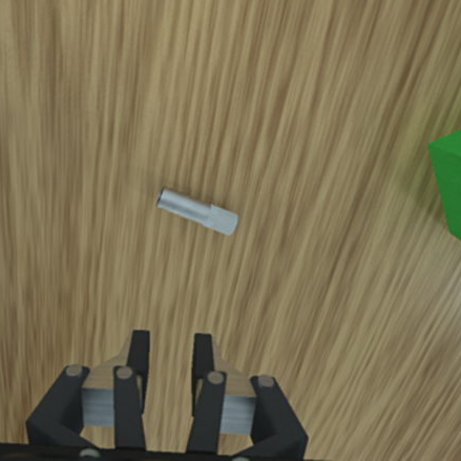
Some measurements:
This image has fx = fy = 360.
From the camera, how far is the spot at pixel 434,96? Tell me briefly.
Around 201 mm.
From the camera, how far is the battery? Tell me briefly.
Around 218 mm.
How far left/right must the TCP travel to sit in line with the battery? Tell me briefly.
From here, 12 mm right.
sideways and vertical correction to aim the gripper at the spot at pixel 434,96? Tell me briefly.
That's 143 mm right and 81 mm up.
